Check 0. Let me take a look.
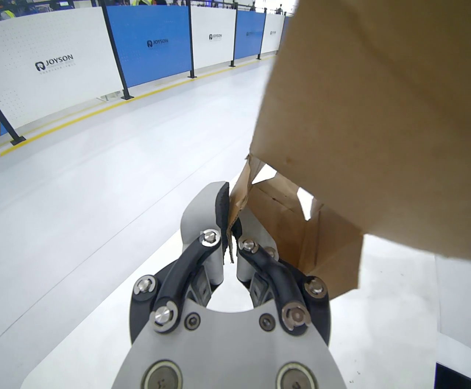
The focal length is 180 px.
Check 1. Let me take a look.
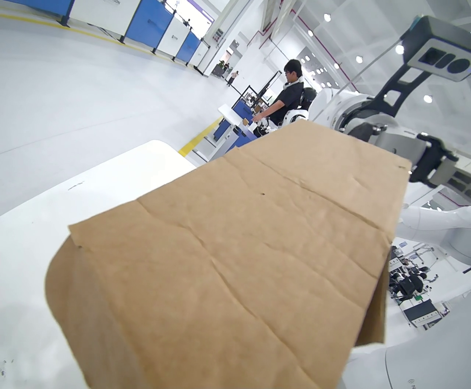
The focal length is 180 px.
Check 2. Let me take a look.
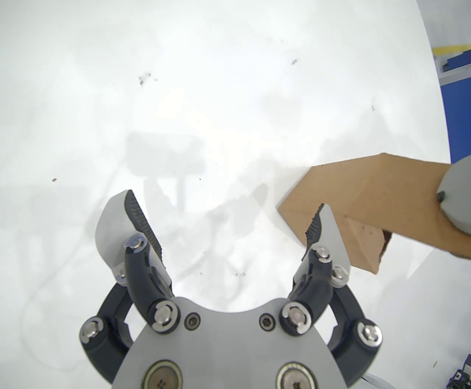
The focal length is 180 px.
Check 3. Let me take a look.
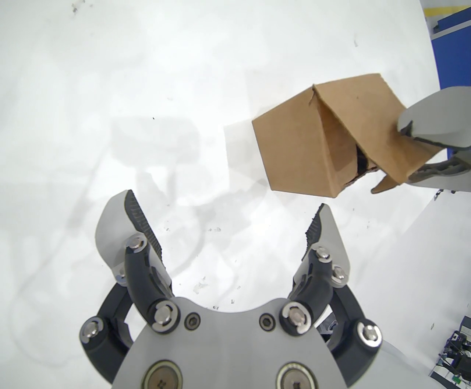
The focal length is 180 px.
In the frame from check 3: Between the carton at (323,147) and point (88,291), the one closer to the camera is the carton at (323,147).
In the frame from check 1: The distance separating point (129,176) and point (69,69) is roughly 227 centimetres.
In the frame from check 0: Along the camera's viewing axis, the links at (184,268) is 8 centimetres out.
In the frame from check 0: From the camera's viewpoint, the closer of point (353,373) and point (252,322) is point (252,322).
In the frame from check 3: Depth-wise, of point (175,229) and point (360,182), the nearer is point (175,229).
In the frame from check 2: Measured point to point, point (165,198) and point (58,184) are 9 centimetres apart.
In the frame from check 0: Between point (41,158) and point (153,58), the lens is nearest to point (41,158).
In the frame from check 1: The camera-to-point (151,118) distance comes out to 218 centimetres.
